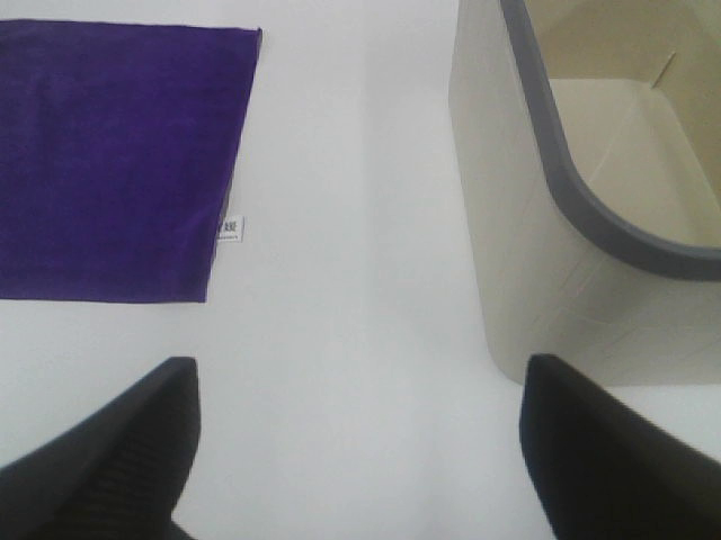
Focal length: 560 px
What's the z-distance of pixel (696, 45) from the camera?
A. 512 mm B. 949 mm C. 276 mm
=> A
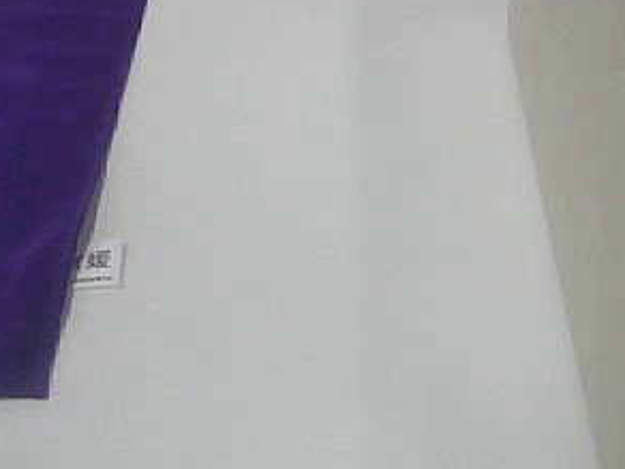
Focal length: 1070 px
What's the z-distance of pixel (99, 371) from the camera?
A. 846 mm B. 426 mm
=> B
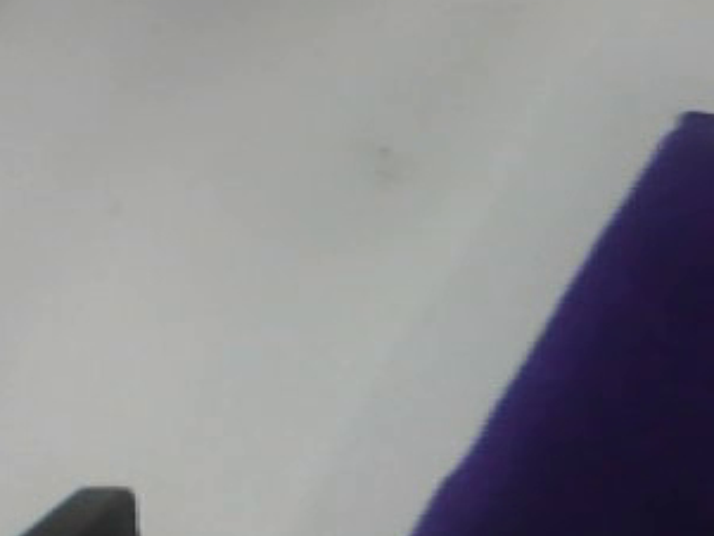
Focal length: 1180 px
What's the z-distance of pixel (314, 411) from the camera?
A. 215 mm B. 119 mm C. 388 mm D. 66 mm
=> A
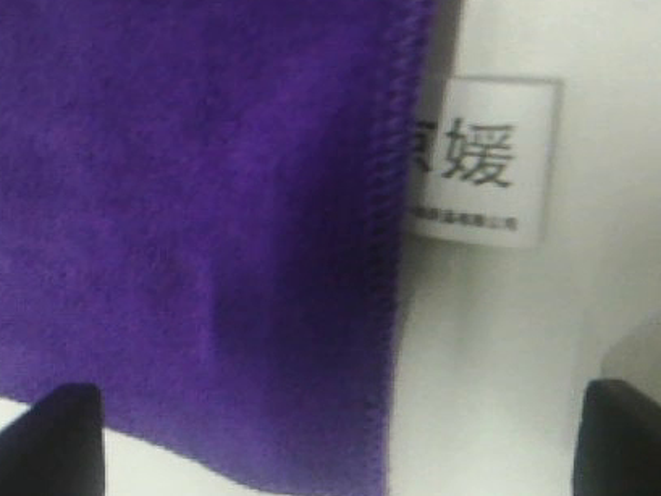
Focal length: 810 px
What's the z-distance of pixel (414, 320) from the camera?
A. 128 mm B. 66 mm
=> A
